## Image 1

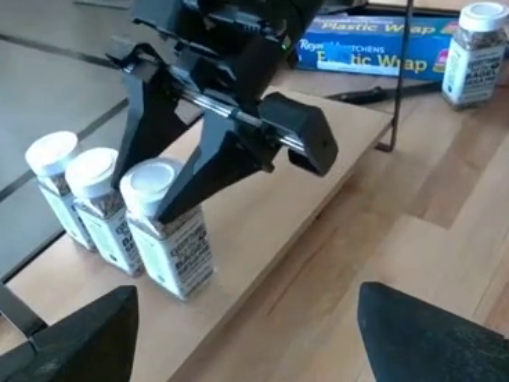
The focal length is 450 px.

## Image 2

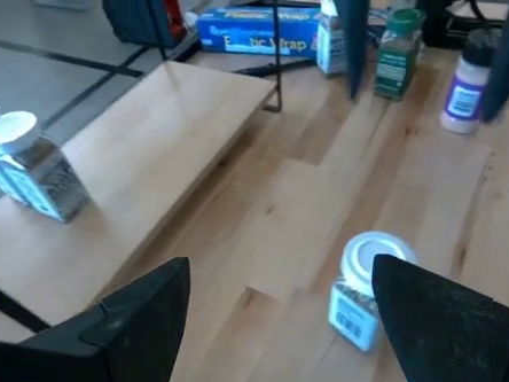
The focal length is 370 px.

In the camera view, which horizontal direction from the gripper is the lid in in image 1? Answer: left
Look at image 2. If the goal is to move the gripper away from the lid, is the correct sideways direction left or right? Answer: left
